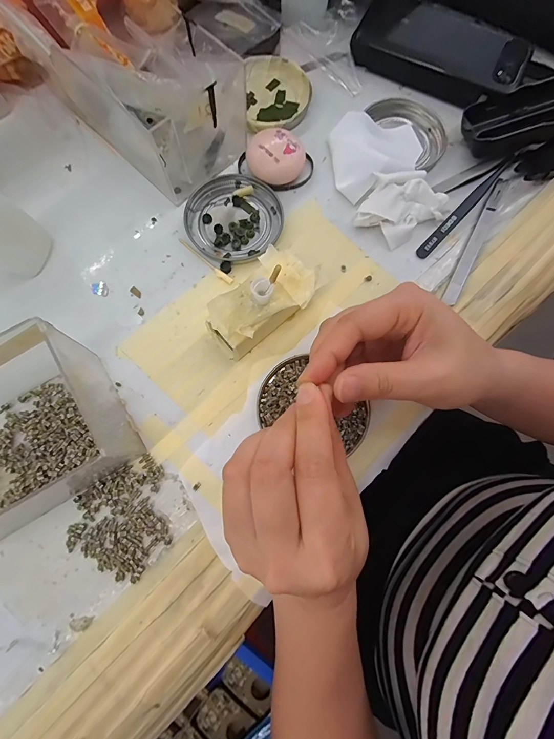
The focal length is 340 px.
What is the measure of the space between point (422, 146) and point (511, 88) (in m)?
0.085

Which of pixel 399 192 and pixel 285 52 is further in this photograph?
pixel 285 52

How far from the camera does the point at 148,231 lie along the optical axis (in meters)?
0.279

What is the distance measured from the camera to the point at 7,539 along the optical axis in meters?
0.224

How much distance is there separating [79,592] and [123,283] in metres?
0.220

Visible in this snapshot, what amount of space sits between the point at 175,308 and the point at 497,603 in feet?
0.946

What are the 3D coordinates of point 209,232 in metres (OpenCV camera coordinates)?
(-0.056, -0.114, 0.279)

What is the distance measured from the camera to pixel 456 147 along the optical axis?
1.013ft

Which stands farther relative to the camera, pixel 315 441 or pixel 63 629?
pixel 63 629

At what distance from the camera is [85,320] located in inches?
10.21

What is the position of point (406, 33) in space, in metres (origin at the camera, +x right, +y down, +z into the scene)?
(0.119, -0.307, 0.306)

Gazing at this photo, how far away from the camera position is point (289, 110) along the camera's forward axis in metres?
0.313

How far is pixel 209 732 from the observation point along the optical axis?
0.425m

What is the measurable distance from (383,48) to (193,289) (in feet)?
0.925

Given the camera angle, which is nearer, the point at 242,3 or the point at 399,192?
the point at 399,192

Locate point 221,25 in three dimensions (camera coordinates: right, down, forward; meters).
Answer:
(-0.054, -0.334, 0.326)

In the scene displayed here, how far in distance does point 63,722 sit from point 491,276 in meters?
0.417

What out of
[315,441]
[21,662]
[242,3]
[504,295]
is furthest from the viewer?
[242,3]

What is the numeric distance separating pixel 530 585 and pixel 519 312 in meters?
0.199

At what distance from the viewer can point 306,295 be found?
23.0 cm

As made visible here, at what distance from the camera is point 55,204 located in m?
0.287

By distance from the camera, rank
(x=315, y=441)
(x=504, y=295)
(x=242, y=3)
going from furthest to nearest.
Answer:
1. (x=242, y=3)
2. (x=504, y=295)
3. (x=315, y=441)

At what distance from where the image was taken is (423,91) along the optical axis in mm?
319
